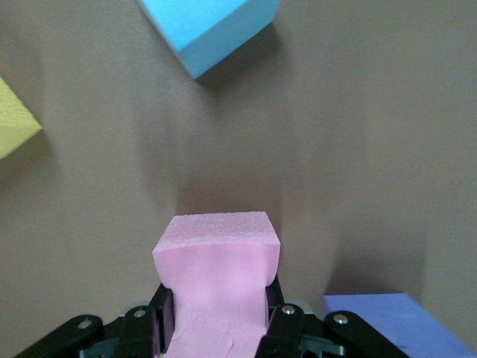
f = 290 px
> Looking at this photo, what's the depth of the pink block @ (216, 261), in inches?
5.2 inches
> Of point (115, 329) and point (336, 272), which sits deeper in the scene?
point (336, 272)
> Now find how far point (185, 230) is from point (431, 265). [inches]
6.8 inches
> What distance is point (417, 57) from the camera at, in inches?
7.0 inches
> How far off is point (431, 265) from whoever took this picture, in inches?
7.9 inches
